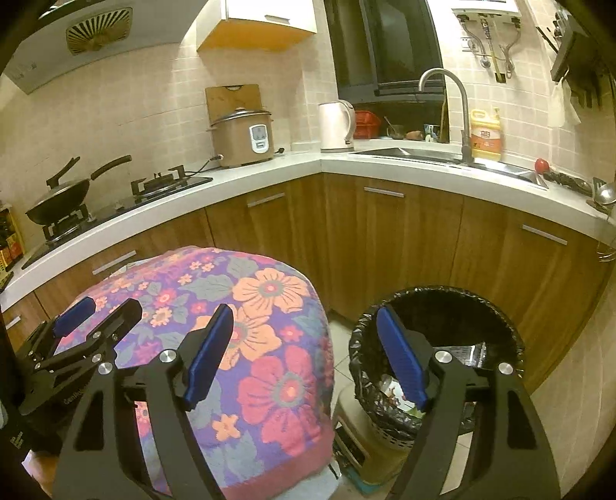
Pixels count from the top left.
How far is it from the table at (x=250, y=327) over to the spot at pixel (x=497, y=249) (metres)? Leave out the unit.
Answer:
0.605
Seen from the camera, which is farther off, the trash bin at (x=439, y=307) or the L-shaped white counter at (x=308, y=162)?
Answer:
L-shaped white counter
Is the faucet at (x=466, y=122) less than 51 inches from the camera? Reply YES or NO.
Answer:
YES
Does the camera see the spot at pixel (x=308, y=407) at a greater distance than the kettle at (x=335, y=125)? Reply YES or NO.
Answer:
NO
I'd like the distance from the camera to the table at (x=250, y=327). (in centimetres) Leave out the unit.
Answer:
27.5
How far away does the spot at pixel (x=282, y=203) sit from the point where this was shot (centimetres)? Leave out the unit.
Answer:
79.1
